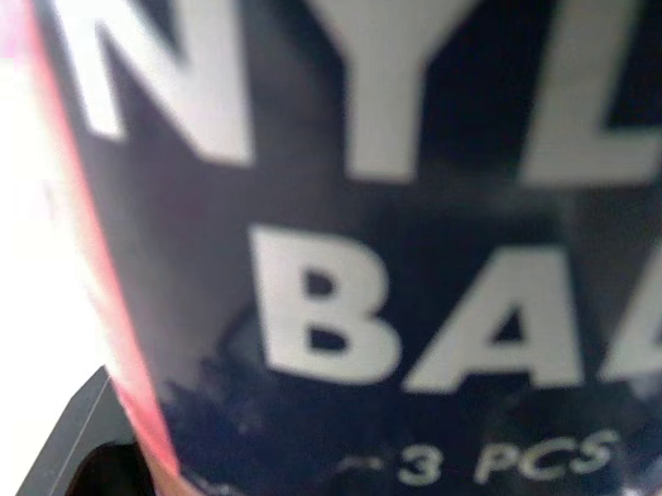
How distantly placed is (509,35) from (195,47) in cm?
2.2

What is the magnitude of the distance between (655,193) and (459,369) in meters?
0.021

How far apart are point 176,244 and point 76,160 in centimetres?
1.1

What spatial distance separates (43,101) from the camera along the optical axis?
0.042m

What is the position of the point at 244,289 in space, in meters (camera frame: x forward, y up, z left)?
(0.044, -0.004, 0.008)

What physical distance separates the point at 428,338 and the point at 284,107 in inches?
0.90

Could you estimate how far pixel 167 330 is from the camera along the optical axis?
1.91 inches

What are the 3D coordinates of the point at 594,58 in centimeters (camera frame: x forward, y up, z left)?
(3.2, 1.3, -1.8)

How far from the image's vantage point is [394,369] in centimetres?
4.5

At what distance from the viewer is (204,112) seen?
0.037 metres

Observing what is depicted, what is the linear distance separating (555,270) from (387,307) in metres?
0.014

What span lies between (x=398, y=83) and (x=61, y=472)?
5.8 centimetres

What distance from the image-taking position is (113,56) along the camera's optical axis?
1.47 inches

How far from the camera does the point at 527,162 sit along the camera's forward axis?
0.035 m

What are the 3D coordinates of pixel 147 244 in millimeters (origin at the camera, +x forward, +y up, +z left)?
(44, 0, 16)

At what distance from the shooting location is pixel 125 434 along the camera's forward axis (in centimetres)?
6.3

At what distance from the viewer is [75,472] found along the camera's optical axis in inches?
2.31

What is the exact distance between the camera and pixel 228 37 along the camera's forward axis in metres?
0.035
